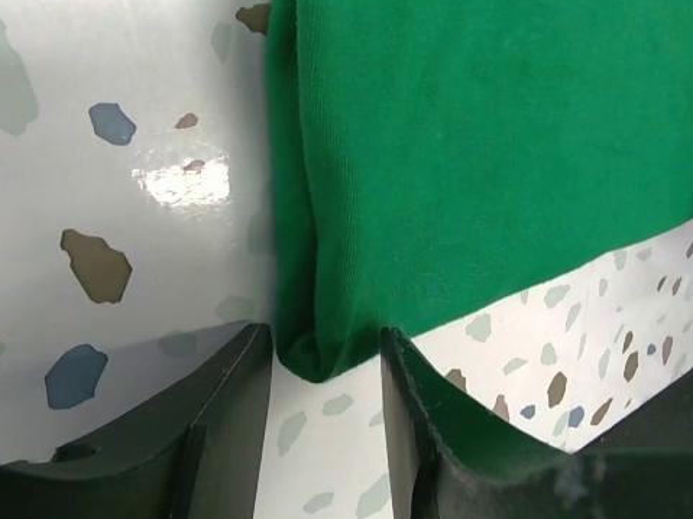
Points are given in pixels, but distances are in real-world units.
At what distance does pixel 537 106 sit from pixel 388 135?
0.198 feet

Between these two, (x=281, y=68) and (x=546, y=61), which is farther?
(x=546, y=61)

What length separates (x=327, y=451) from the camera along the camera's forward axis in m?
0.181

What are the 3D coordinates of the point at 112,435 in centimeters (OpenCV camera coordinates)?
(-3.2, 2.4, 7.9)

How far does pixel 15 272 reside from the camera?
0.112m

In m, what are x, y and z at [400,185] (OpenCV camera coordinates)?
(0.014, -0.020, 0.151)

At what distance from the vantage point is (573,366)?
10.38 inches

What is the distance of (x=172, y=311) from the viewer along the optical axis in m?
0.135

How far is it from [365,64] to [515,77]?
58 mm

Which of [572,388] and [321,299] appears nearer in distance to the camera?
[321,299]

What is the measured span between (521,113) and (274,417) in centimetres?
11.8

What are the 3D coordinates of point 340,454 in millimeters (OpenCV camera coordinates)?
(-2, 64, 186)

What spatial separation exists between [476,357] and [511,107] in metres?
0.095

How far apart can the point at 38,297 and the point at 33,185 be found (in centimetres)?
2.3

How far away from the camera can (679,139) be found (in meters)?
0.224

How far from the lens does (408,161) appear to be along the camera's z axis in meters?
0.151

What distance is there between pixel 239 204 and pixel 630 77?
0.150m

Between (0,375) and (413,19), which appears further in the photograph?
(413,19)

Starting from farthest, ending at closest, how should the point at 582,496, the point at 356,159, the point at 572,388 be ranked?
the point at 572,388, the point at 356,159, the point at 582,496

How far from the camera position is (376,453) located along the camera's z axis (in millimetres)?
196

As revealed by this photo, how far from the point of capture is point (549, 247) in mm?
194

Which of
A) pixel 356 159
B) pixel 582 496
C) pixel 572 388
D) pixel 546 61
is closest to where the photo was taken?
pixel 582 496

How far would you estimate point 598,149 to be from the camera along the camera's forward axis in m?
0.196
